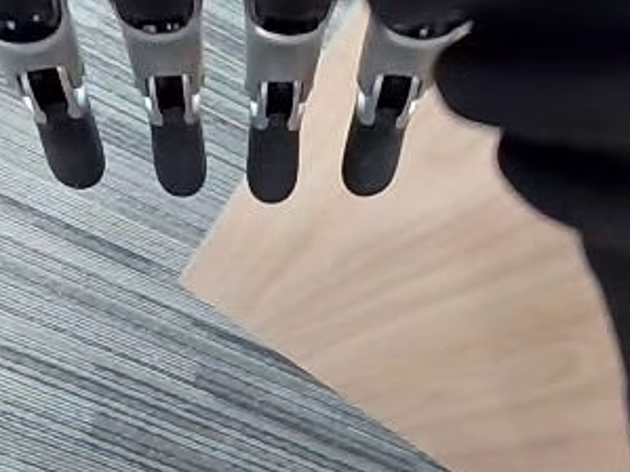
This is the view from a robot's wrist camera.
What is the distance between the camera and the spot at pixel (548, 79)? [mm] Tell me briefly.

About 53 mm.

Compute the depth of the spot at pixel (325, 222) in camera coordinates. [mm] Answer in a sentence.

The camera is 394 mm from the spot at pixel (325, 222).

Depth reading at the spot at pixel (178, 64)? [mm] Answer in a sentence.

The camera is 137 mm from the spot at pixel (178, 64).

the spot at pixel (312, 60) or the spot at pixel (241, 266) nearer to camera
Tell me briefly.

Looks like the spot at pixel (312, 60).

Quick one: depth of the spot at pixel (574, 447)? [mm] Answer in a sentence.

That's 467 mm.

Taking depth into account, what's the distance between the spot at pixel (178, 64) and the spot at pixel (346, 441)? [mm] Tell me briefly.

Roughly 554 mm.

How much distance separates the camera from the spot at pixel (346, 441)? [mm] Tell me briefly.

Around 632 mm.

